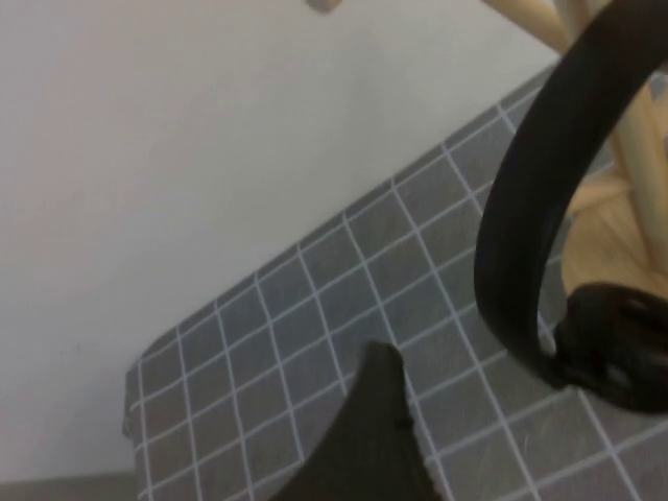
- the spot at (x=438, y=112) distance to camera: 48 cm
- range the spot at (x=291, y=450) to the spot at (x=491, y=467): 15 cm
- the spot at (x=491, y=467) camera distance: 38 cm
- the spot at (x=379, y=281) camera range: 48 cm
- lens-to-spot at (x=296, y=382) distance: 49 cm
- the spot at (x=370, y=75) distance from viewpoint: 44 cm
